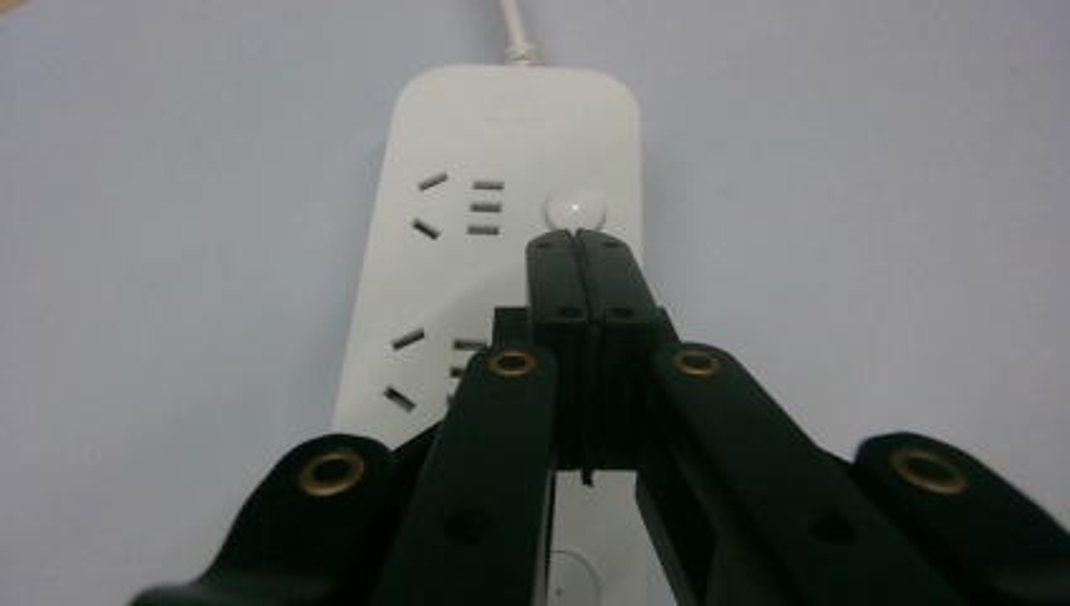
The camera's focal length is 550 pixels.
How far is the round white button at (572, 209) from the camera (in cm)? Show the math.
True span: about 1.5 cm
Endpoints: (546, 209), (604, 209)
Span in the image = 604 - 546 = 58 px
Distance from the camera = focal length * true span / span in the image = 550 * 1.5 / 58 = 14.2 cm
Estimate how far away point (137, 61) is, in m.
0.204
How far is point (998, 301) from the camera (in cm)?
16.3
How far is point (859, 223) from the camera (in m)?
0.174
